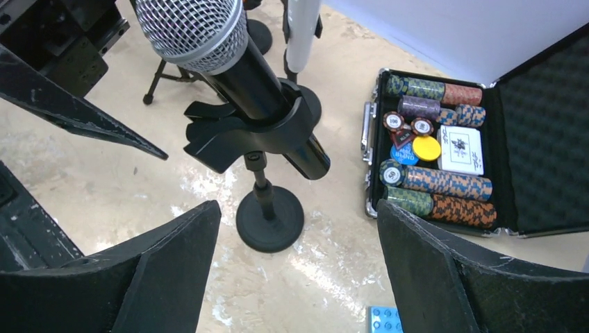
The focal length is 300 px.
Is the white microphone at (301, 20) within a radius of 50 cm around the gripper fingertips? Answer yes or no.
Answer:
Yes
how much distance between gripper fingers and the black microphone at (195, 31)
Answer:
10.4 cm
